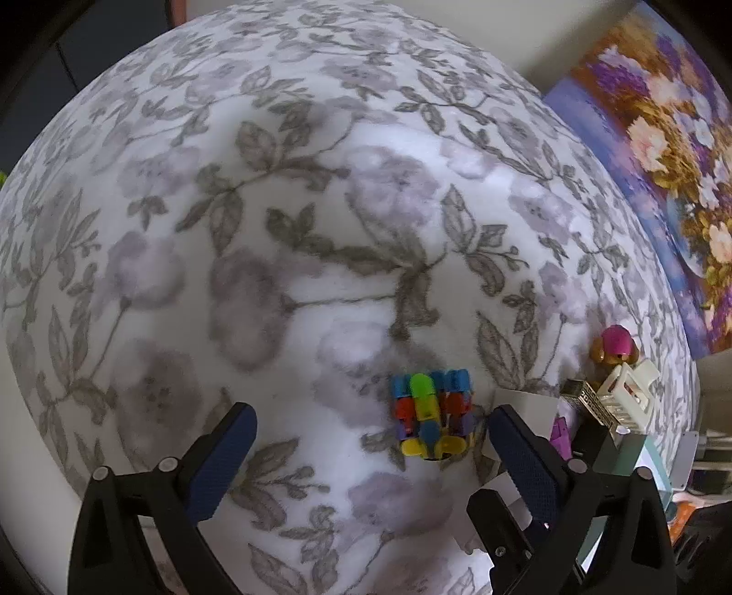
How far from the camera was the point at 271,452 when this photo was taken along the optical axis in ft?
0.42

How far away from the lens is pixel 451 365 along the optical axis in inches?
6.12

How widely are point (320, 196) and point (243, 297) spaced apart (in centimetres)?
7.4

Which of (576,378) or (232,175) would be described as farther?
(576,378)

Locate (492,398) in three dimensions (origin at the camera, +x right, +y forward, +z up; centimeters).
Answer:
(7.5, 15.8, -4.8)

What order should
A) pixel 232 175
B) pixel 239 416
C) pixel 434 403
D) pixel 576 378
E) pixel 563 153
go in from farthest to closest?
pixel 563 153 > pixel 576 378 > pixel 232 175 > pixel 434 403 > pixel 239 416

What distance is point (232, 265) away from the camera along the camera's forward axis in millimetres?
136

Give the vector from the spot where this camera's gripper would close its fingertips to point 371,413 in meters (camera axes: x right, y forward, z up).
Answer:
(0.000, 0.011, -0.013)

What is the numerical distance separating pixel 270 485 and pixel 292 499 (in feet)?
0.04

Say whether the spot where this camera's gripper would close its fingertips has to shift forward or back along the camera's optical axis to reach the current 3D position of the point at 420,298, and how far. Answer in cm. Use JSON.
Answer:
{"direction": "forward", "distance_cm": 2.7}

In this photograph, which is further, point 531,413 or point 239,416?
point 531,413

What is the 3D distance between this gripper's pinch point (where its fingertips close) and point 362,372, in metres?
0.02

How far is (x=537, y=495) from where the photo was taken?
64 millimetres

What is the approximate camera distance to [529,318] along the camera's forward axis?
0.572 ft

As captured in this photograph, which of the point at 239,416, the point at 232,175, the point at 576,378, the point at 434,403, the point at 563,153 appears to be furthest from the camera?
the point at 563,153

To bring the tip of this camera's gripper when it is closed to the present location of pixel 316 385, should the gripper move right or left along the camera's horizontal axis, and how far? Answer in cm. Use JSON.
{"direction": "left", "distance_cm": 2.7}

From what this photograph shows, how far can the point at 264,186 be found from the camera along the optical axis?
14.7 centimetres

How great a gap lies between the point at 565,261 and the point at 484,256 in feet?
0.31

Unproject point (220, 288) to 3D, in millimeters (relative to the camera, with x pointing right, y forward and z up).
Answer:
(-79, 133, 18)

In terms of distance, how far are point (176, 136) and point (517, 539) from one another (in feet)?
1.05

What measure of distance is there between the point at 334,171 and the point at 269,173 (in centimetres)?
4.1

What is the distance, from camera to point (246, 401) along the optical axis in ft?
0.42

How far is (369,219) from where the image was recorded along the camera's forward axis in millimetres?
158

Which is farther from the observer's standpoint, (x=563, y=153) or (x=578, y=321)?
(x=563, y=153)

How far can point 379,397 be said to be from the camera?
144mm

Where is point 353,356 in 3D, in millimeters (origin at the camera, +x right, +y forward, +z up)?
(-9, 144, -18)

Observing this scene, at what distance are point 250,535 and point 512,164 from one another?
1.108 feet
